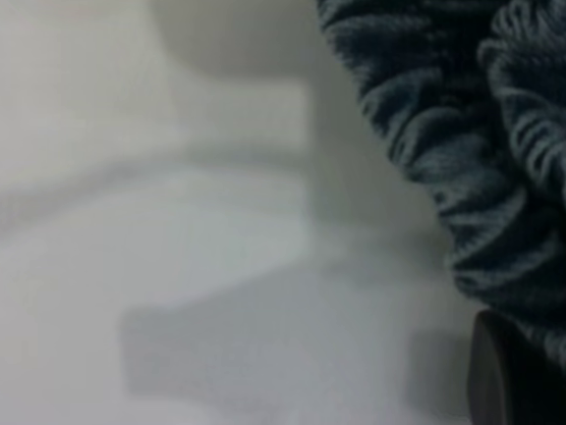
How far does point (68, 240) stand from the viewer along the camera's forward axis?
12.8 centimetres

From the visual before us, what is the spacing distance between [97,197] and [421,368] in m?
0.077

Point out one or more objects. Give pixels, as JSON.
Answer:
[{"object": "thick puckered waistband", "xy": [503, 159]}]

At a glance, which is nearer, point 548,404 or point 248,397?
point 548,404

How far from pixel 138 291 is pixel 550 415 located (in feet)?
0.263

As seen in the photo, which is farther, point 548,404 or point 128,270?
point 128,270

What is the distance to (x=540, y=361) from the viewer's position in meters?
0.104

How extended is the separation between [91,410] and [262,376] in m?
0.036

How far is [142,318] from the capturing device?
0.130 m

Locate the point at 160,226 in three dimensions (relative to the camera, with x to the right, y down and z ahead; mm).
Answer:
(-25, 3, 128)

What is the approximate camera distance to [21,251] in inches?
5.02

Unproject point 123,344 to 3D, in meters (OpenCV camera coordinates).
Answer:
(-0.033, 0.027, 0.131)

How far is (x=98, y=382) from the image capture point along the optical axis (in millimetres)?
131

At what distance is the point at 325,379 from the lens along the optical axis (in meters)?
0.134

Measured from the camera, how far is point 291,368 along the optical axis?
133mm

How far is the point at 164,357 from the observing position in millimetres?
131

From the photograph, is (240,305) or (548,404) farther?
(240,305)

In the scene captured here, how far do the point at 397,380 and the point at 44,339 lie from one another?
74 millimetres
